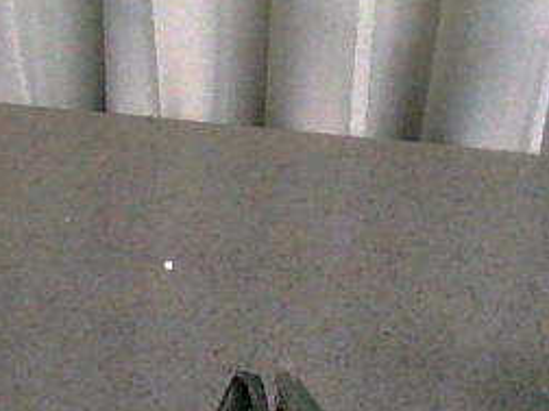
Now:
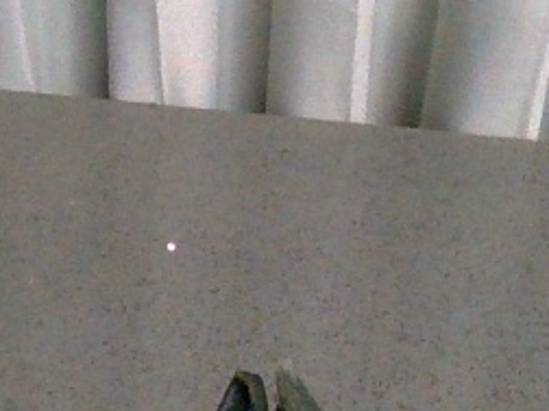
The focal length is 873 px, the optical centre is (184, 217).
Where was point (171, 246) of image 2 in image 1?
[168, 265]
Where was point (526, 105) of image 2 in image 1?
[528, 118]
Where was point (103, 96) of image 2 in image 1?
[99, 109]
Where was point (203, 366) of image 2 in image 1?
[201, 390]
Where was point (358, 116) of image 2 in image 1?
[358, 129]
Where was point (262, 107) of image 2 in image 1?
[261, 120]
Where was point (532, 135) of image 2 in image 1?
[534, 149]
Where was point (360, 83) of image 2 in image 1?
[360, 96]
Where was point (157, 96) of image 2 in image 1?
[154, 109]
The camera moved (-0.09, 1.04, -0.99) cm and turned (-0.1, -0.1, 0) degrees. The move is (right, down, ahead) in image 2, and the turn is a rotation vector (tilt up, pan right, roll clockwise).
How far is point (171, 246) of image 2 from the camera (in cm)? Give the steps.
Same point in image 1: (168, 265)
Lens distortion: small
Without the rotation = (168, 265) rotated by (0.1, 0.1, 0) degrees = (170, 263)
Disparity in y = 263 − 246 = 17 px
Pixels from centre = 263 − 217 = 46 px
Depth = (focal length × move down − pixels from centre × move ahead) ÷ disparity = (873 × 1.04 − 46 × (-0.99)) ÷ 17 = (907.92 − (-45.54)) ÷ 17 = 953.46 ÷ 17 = 56.1 cm
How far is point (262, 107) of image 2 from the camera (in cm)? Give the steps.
Same point in image 1: (261, 120)
Lens distortion: small
Without the rotation = (261, 120) rotated by (0.1, 0.1, 0) degrees = (263, 118)
Disparity in y = 118 − 107 = 11 px
Pixels from centre = 118 − 217 = -99 px
Depth = (focal length × move down − pixels from centre × move ahead) ÷ disparity = (873 × 1.04 − (-99) × (-0.99)) ÷ 11 = (907.92 − 98.01) ÷ 11 = 809.91 ÷ 11 = 73.6 cm
